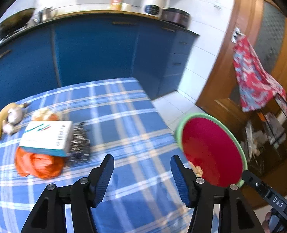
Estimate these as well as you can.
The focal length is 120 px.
distance from the blue plaid tablecloth at (126, 129) to the white box at (47, 138): 6 inches
the dark foil wrapper at (80, 143) depth from viewpoint: 6 inches
distance from camera to the blue plaid tablecloth at (126, 129): 9 inches
depth reading for the wooden door at (224, 75): 37 inches
